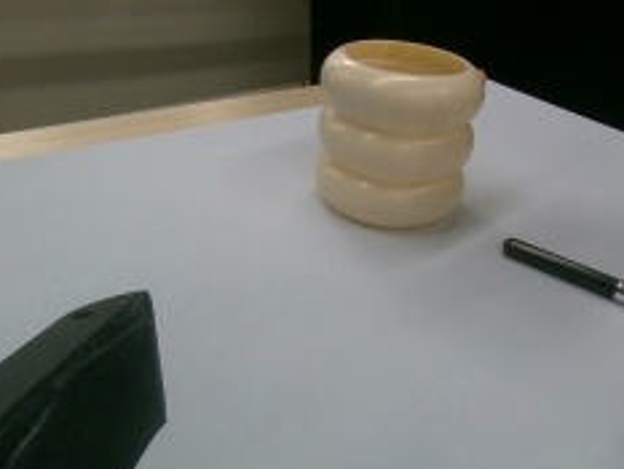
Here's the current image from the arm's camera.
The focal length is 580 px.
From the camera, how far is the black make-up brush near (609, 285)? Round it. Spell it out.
Thirteen inches.
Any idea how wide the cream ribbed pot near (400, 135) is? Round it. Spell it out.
Four inches.
